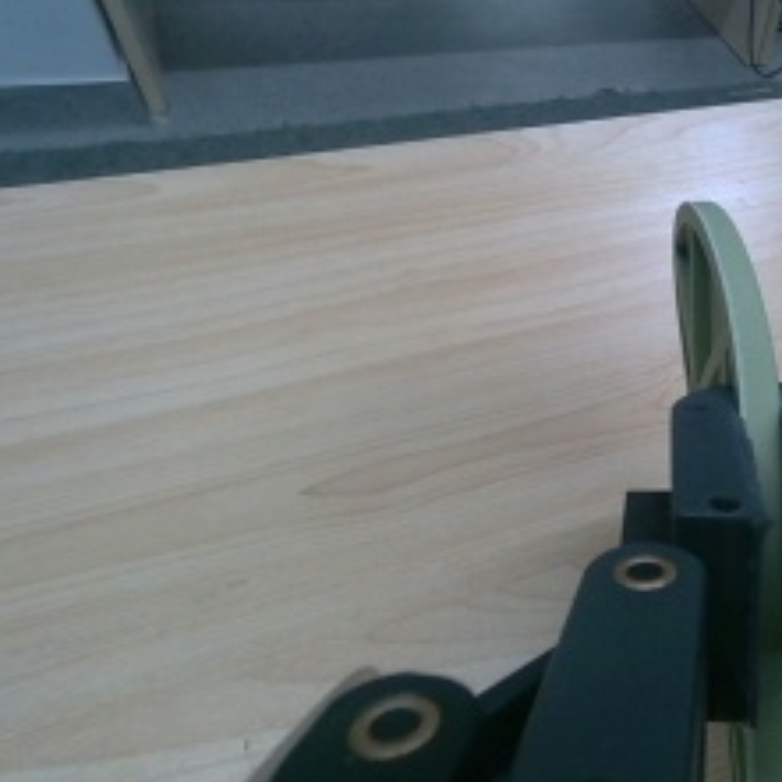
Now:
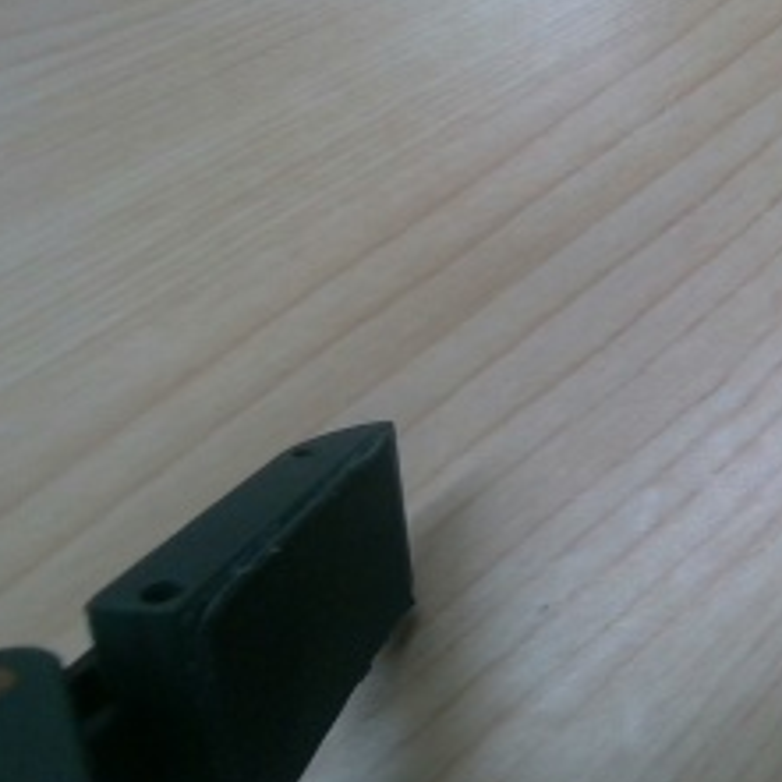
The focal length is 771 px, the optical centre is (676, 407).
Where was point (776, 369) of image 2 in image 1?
out of view
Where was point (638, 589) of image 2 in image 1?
out of view
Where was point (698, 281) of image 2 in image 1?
out of view
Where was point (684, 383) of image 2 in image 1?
out of view
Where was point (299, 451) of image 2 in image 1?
on the gripper
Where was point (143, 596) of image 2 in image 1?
on the gripper
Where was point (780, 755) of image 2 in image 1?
out of view
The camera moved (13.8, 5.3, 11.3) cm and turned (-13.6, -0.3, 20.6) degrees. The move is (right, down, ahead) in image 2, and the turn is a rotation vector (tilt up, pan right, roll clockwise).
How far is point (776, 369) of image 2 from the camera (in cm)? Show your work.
In image 1: out of view, so can't triangulate
Depth by eye ≈ 11.2 cm
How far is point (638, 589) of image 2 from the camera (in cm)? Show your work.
In image 1: out of view, so can't triangulate
Depth by eye ≈ 9.9 cm
